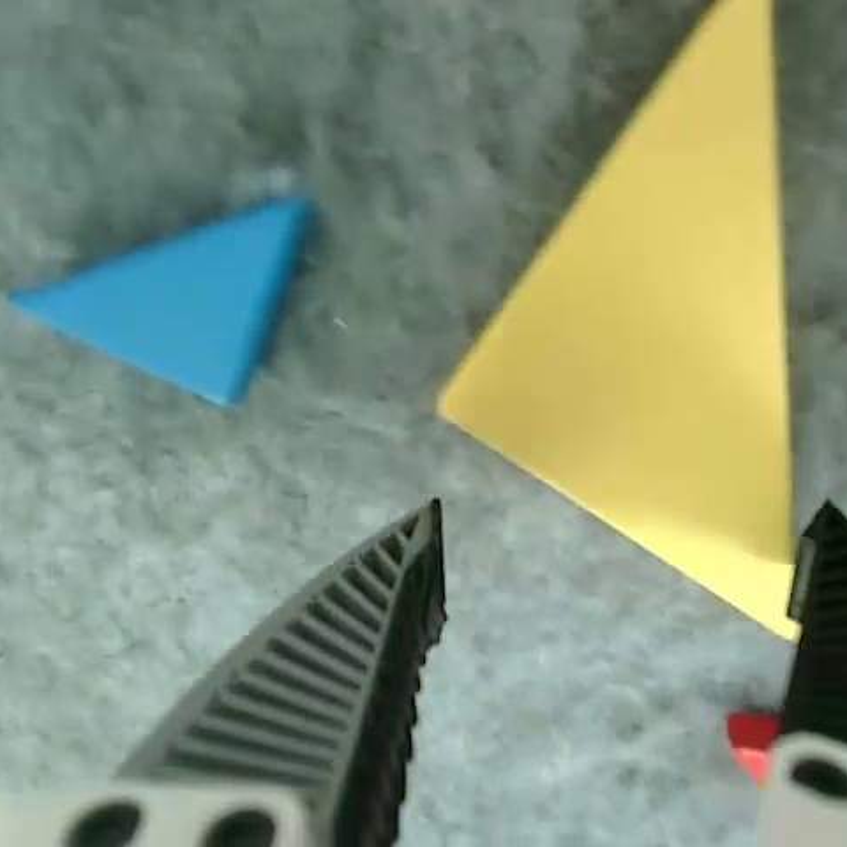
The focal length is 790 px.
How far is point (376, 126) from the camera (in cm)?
11.3
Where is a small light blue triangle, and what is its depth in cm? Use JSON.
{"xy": [187, 309], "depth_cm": 12.0}
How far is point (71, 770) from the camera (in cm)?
17.7
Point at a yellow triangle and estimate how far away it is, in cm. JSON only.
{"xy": [673, 353], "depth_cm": 12.0}
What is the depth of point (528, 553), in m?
0.14
